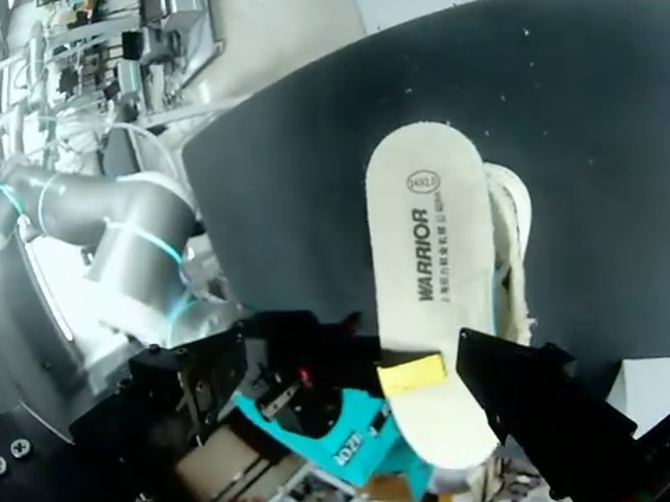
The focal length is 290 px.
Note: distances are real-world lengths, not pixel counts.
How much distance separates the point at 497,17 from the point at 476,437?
12.80 inches

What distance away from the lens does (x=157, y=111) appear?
85.48 inches

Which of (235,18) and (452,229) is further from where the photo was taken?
(235,18)

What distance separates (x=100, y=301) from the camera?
0.216 metres

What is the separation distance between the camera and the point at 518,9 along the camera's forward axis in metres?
0.138

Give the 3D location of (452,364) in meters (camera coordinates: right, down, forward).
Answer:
(0.070, 0.069, 0.158)

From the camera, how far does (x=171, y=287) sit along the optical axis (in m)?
0.278

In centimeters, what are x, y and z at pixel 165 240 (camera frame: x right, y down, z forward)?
(-17.5, -0.8, 26.7)

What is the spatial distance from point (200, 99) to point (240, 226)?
167.9 centimetres

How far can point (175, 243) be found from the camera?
0.281 meters

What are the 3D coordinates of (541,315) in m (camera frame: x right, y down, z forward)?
(0.218, 0.073, 0.251)

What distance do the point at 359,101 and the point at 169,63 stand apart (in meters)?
2.236

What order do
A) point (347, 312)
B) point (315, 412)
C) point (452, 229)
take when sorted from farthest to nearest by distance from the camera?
point (347, 312)
point (315, 412)
point (452, 229)

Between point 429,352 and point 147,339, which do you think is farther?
point 147,339

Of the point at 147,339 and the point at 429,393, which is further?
the point at 147,339

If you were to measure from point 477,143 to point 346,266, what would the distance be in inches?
9.43

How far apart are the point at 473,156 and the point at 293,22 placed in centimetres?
133.3

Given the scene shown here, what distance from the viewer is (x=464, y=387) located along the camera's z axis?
158 millimetres

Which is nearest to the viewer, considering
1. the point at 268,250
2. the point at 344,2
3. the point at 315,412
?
the point at 315,412

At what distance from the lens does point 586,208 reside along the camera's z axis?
0.182 m

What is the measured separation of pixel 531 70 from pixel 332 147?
0.757 ft

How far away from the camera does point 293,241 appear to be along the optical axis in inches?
17.81

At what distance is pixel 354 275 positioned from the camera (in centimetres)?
39.8
